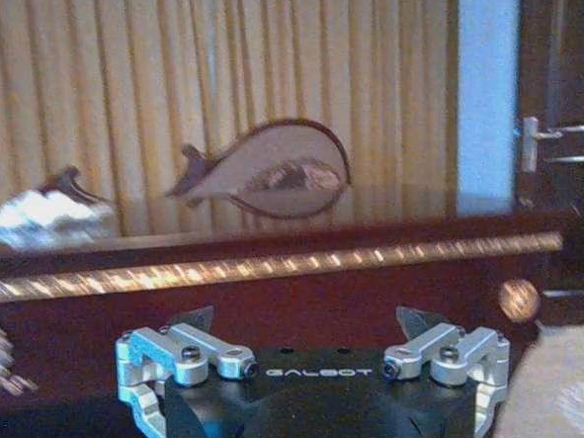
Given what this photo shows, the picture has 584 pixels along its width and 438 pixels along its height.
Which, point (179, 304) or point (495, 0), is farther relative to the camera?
point (495, 0)

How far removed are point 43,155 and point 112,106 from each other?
1.622ft

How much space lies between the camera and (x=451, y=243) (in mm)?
393

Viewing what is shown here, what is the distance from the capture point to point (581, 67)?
171.0 centimetres

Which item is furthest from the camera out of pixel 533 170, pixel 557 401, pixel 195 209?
pixel 533 170

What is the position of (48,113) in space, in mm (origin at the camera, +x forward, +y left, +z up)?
(2220, 1413, 615)

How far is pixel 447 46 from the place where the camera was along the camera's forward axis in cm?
260.8

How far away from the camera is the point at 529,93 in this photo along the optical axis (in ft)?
5.69

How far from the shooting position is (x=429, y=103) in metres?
2.64

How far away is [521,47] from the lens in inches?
67.96

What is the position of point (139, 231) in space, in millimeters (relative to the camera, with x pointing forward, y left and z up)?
(385, 153, -13)

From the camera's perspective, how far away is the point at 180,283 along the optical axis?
1.171 feet

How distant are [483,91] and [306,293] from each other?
2.05 m

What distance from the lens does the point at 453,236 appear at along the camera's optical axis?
15.42 inches

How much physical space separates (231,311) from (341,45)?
2.45 m

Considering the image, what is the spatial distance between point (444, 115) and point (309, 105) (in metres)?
0.94

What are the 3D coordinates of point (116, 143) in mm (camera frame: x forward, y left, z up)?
(2313, 1060, 452)

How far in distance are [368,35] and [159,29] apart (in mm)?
1293

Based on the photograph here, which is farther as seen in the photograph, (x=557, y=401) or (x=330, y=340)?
(x=557, y=401)

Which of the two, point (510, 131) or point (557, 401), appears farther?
point (510, 131)

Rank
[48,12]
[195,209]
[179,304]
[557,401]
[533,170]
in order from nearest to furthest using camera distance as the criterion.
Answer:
[179,304] → [195,209] → [557,401] → [533,170] → [48,12]

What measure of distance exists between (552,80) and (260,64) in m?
1.56

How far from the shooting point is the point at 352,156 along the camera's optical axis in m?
2.60
